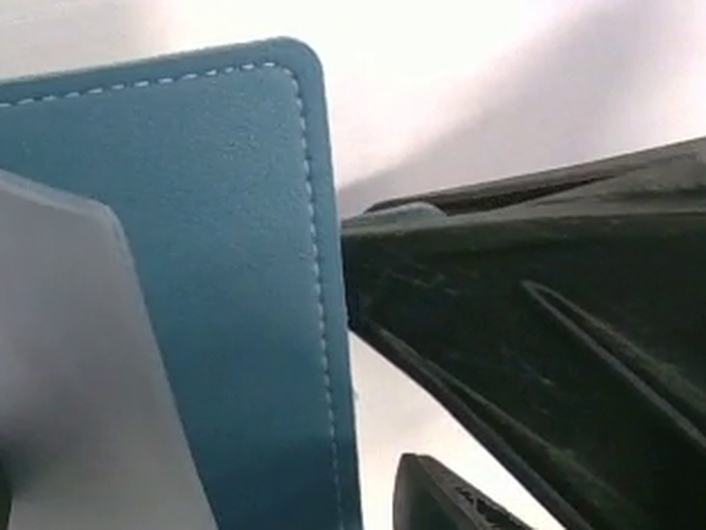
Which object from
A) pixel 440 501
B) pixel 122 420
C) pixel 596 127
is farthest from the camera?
pixel 596 127

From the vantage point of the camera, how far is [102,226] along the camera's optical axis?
13.6cm

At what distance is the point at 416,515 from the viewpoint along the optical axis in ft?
0.419

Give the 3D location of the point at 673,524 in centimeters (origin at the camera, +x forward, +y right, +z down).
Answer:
(15.0, 4.7, 3.9)

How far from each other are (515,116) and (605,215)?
0.308 feet

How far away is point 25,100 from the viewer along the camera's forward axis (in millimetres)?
127

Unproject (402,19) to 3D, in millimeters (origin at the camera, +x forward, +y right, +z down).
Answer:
(204, 9, -49)

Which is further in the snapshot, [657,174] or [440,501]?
[657,174]

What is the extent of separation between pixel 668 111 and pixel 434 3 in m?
0.094

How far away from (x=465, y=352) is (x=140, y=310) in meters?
0.052

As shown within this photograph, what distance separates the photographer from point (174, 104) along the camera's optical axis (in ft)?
0.428

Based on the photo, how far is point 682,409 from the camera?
0.481ft

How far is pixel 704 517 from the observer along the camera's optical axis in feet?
0.485

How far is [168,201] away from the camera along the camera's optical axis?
0.441 ft

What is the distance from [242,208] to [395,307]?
36 millimetres

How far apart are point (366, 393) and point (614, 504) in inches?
3.09

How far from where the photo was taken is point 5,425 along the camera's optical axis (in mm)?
142

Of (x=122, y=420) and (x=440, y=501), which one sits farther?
(x=122, y=420)

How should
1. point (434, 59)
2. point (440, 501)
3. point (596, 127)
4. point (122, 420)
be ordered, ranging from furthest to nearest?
point (596, 127)
point (434, 59)
point (122, 420)
point (440, 501)

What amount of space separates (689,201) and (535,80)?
101 mm

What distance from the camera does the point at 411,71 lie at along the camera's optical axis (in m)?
0.209

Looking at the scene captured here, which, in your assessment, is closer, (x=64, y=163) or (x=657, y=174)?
(x=64, y=163)

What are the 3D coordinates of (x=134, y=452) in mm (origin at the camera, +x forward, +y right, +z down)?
(146, -34, 29)
